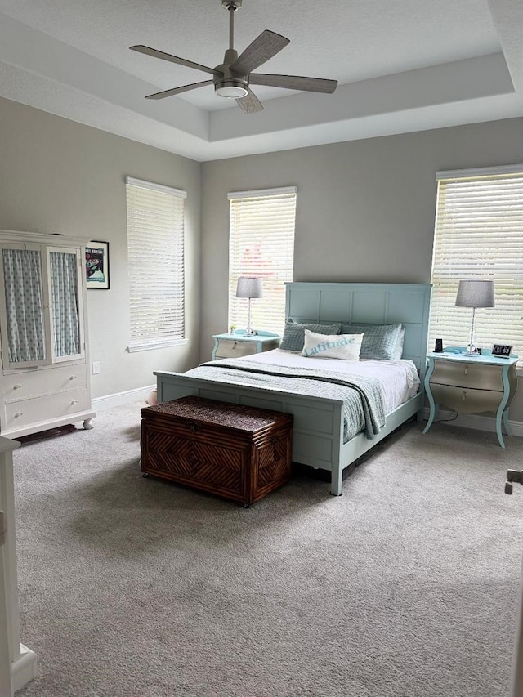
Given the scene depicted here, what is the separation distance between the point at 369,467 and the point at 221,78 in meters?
2.78

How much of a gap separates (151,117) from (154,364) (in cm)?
265

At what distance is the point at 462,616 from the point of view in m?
2.02

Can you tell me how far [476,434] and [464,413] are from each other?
392 mm

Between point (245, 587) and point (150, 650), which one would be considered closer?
point (150, 650)

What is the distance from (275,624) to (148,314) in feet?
13.8

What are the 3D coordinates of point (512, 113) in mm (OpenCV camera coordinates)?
(2173, -2035, 4227)

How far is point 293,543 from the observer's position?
2566mm

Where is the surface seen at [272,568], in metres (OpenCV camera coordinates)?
(0.05, 1.05, 2.34)

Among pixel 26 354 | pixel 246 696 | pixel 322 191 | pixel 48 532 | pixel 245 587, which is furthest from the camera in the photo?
pixel 322 191

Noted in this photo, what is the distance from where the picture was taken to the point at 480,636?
1.90 metres

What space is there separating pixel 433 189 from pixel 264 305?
2.26m

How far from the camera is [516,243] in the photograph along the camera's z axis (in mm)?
4422

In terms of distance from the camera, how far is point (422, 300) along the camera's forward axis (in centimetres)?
477

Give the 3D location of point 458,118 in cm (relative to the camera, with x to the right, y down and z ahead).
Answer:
(176, -206, 436)

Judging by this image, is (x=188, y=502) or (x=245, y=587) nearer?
(x=245, y=587)

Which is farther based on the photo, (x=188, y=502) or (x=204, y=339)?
(x=204, y=339)

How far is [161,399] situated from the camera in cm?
392

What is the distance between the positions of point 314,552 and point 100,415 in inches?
122

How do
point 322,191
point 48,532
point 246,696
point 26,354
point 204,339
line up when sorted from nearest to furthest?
point 246,696
point 48,532
point 26,354
point 322,191
point 204,339

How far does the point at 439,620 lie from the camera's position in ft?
6.55

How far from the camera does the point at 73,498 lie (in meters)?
3.04

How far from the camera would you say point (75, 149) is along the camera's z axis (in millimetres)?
4594
